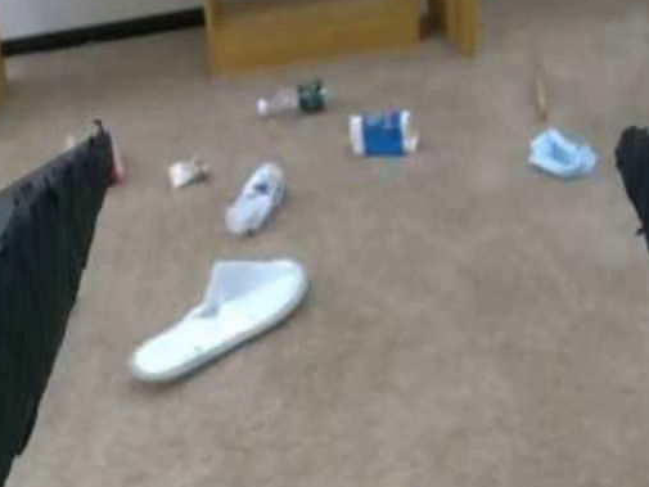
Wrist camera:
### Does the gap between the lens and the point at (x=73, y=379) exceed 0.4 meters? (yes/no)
yes

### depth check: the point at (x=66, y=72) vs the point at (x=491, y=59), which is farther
the point at (x=66, y=72)

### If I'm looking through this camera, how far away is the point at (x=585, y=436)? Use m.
about 0.67 meters

